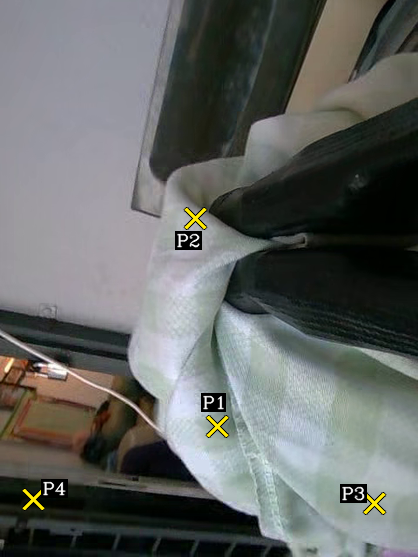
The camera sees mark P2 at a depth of 8.1 cm.
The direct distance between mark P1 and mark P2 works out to 6.3 cm.
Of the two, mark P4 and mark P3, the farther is mark P4.
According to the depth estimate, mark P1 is 10.4 cm from the camera.
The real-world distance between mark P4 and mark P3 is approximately 116.5 cm.
